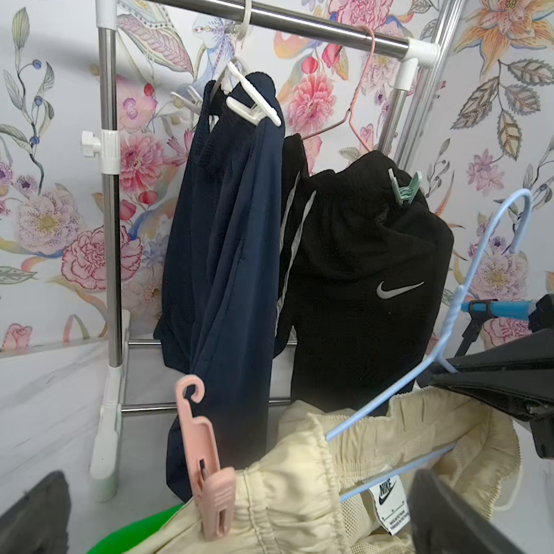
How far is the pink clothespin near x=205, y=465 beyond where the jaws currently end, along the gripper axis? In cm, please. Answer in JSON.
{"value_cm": 6.3}

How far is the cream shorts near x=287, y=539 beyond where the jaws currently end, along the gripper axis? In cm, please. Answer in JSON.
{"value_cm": 4.9}

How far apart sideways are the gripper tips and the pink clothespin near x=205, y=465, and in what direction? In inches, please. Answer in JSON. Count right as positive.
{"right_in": -0.7}

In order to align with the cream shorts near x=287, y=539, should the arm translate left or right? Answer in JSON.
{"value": "right"}

